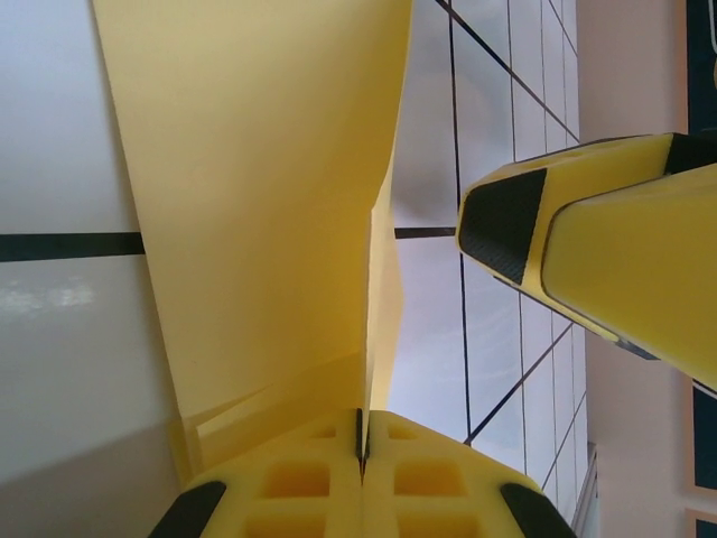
The distance from the camera to the sheet at 259,202 is 10.2 centimeters.
Between point 390,148 and point 550,168, the one closer to the camera is point 550,168.
The camera is separated from point 695,351 by 6.2 centimeters.
From the lens, point 203,91 is about 9.0 centimeters away.
Point 419,247 appears at a camera distance of 17.2 centimeters.
The depth of point 331,56 is 12.4 centimeters.
